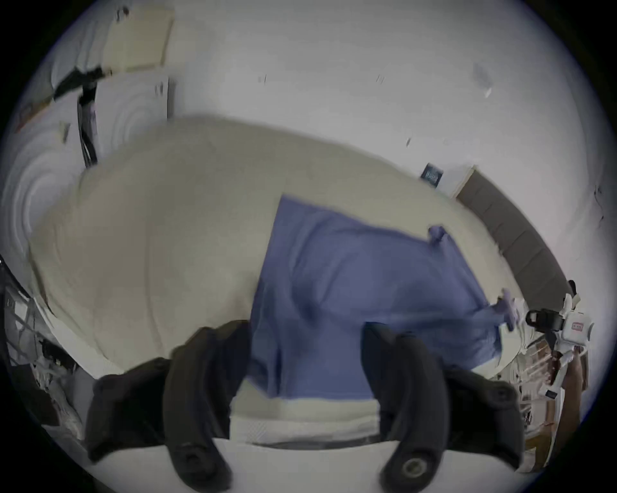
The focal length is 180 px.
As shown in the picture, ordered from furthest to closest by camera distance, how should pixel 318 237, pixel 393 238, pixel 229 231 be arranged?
1. pixel 393 238
2. pixel 318 237
3. pixel 229 231

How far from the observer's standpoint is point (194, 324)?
18.6cm

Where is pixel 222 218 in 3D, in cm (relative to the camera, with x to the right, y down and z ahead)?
(-15.8, -5.2, 30.8)

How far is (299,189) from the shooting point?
0.45 m

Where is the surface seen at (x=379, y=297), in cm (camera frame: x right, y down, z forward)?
(12.9, 9.3, 31.2)

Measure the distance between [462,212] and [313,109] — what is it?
3.618 ft

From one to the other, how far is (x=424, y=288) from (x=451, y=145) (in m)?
1.25

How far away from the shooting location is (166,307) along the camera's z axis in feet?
0.60

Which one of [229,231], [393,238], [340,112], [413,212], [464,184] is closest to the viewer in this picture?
[229,231]

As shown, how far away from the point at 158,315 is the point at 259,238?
20.0 centimetres

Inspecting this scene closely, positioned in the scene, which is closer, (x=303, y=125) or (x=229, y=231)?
(x=229, y=231)

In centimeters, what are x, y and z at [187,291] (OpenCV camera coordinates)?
(-16.6, 6.1, 20.8)

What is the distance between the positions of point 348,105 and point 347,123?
0.374 feet

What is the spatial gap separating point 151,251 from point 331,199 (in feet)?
1.34

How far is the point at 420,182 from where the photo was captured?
99.3 cm

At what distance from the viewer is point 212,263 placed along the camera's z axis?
0.814 ft

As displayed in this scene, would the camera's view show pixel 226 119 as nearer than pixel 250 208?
No

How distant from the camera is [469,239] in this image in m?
0.62

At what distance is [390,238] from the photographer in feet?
1.30

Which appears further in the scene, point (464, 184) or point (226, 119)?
point (464, 184)

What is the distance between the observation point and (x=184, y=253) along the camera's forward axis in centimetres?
24.2

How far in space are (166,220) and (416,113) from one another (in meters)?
1.33

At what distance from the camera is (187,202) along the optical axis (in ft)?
1.02
